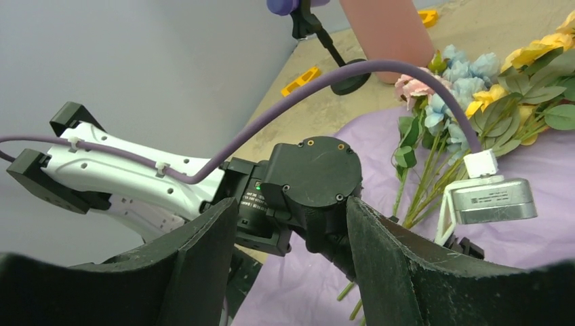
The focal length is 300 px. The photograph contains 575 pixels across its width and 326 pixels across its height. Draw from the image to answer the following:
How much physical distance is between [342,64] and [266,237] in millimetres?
558

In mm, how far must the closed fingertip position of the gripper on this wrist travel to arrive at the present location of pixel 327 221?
62

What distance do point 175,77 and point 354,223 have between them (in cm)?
85.4

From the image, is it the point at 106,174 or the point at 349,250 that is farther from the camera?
the point at 106,174

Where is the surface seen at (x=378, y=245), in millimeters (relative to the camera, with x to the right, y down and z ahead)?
(27, 25, 93)

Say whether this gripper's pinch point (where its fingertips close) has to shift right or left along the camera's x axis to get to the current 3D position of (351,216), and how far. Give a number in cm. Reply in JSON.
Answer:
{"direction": "right", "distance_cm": 2.9}

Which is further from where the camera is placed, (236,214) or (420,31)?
(420,31)

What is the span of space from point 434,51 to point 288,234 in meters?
0.520

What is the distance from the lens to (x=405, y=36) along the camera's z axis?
536 millimetres

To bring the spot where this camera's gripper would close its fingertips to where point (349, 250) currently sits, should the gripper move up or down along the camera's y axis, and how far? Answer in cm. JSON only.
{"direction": "down", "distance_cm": 4.1}

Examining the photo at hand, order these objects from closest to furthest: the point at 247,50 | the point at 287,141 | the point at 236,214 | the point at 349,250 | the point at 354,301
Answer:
the point at 236,214, the point at 349,250, the point at 354,301, the point at 287,141, the point at 247,50

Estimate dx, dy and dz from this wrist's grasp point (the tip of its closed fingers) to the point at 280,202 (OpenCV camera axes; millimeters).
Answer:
(-7, 0, 71)

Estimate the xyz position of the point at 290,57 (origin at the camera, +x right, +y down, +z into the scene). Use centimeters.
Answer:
(-0.9, -38.3, 102.8)

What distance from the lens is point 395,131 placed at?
54.8cm

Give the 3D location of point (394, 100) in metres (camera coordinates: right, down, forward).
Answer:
(0.206, -0.135, 0.598)

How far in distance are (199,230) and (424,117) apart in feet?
1.500

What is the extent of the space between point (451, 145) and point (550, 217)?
15.3 centimetres

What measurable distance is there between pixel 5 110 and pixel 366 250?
2.745 ft

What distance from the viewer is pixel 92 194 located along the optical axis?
1.137 feet

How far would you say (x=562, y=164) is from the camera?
358 millimetres

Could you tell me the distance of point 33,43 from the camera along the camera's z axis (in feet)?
2.093

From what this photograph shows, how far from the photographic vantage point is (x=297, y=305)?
18.73 inches

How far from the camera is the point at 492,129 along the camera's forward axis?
1.301 feet

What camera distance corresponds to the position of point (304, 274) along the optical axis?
1.646ft

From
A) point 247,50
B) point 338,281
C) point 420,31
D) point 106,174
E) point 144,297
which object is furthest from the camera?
point 247,50

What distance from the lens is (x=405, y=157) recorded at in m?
0.426

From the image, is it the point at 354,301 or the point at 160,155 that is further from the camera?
the point at 354,301
